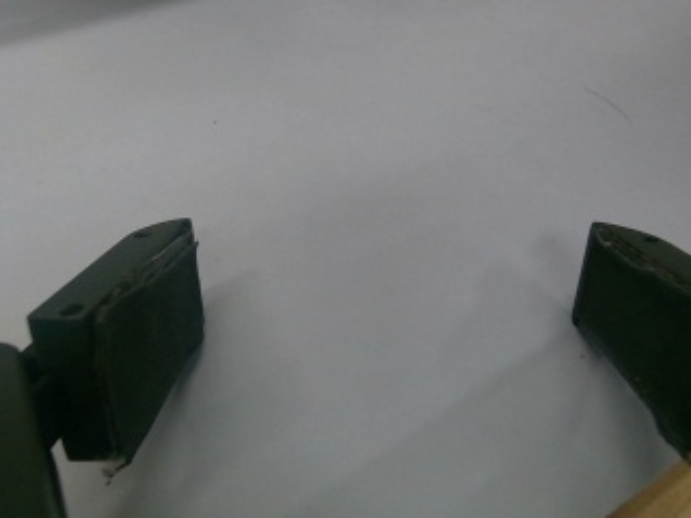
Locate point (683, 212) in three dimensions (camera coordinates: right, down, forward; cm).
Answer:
(9.0, -1.2, 12.1)

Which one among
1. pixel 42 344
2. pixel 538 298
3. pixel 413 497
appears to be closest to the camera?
pixel 42 344

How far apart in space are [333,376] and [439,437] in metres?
0.024

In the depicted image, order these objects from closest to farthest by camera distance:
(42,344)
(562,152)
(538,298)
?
(42,344), (538,298), (562,152)

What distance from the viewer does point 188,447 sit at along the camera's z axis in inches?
3.54

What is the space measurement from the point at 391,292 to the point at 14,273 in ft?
0.292

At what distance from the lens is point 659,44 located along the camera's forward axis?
0.537ft

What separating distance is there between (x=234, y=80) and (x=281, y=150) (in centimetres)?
3.6

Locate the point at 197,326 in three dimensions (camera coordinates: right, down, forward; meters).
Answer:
(-0.031, 0.014, 0.099)

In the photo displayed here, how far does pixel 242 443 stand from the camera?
90 mm

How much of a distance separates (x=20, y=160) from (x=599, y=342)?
0.153 meters

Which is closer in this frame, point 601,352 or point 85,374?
point 85,374

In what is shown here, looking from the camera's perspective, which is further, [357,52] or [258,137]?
[357,52]

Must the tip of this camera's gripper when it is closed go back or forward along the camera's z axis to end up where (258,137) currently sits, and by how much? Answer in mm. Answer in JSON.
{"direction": "forward", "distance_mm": 29}

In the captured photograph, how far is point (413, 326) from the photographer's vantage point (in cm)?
10.3

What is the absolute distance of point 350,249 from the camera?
11.5 centimetres

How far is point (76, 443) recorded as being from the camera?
0.211ft

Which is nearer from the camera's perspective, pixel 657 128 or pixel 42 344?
pixel 42 344

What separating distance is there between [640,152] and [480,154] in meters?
0.047

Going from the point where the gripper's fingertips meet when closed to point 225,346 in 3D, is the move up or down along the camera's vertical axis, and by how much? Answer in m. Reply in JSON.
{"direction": "down", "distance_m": 0.023}

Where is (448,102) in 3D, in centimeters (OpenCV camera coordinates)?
(3.2, -4.9, 14.5)

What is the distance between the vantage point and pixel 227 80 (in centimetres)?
15.1

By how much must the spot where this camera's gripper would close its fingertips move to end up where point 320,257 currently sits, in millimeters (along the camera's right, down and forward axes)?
(-14, 4, 6)

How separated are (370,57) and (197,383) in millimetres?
119

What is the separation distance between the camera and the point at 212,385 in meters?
0.097

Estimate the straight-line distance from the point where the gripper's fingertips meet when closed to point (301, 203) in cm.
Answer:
2.6

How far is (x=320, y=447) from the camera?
0.090 metres
